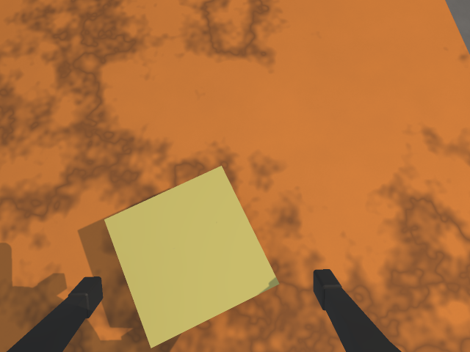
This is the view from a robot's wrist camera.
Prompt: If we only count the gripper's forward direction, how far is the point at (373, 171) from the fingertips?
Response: Around 4 in.

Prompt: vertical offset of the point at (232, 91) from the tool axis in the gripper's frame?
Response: Up by 3 in.

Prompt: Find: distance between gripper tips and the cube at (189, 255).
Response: Around 1 in.

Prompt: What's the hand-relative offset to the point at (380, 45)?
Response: Right by 5 in; up by 5 in; forward by 5 in.

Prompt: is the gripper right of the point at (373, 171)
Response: No.

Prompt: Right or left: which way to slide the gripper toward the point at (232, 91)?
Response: Right.

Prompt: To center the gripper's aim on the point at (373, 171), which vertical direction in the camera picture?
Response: Up.

